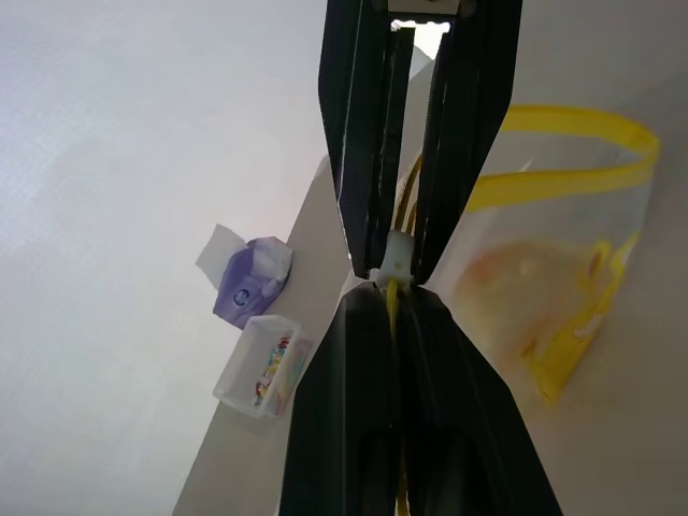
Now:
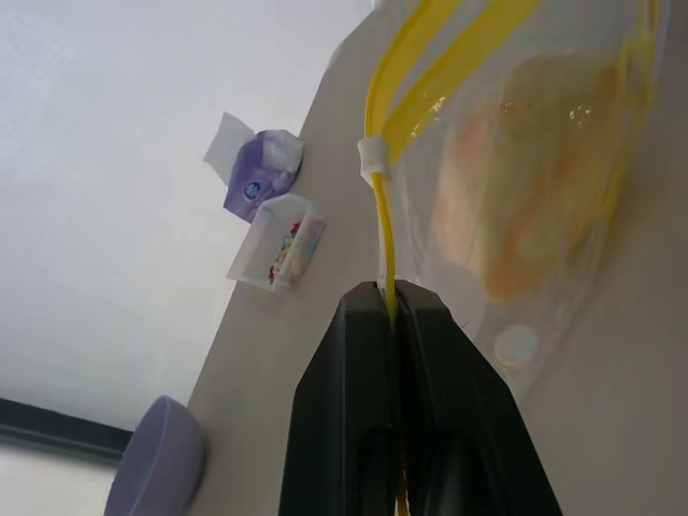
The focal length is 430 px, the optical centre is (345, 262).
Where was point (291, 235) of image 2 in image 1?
[279, 351]
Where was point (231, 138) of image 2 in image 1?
[223, 246]
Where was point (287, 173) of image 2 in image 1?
[276, 281]
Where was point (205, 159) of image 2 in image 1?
[197, 264]
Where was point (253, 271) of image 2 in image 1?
[238, 390]
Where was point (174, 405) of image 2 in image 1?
out of view
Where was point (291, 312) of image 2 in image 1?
[277, 441]
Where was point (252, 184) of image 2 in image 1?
[241, 291]
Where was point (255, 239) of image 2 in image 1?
[242, 354]
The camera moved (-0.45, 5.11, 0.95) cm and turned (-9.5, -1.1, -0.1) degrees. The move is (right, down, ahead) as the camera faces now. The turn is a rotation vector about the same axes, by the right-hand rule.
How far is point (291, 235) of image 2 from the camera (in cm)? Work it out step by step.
Match in image 1: (279, 351)
Lens distortion: small
Without the rotation = (279, 351) rotated by (9.5, 1.1, 0.1) degrees = (289, 278)
Shift in y = 278 − 235 = 43 px
Pixels from centre = 278 − 262 = 16 px
Depth = (focal length × move down − pixels from centre × move ahead) / shift = (430 × 5.11 − 16 × 0.95) / 43 = (2197.3 − 15.2) / 43 = 2182.1 / 43 = 50.7 cm
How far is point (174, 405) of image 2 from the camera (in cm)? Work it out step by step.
Match in image 1: out of view, so can't triangulate
Depth ≈ 42.9 cm
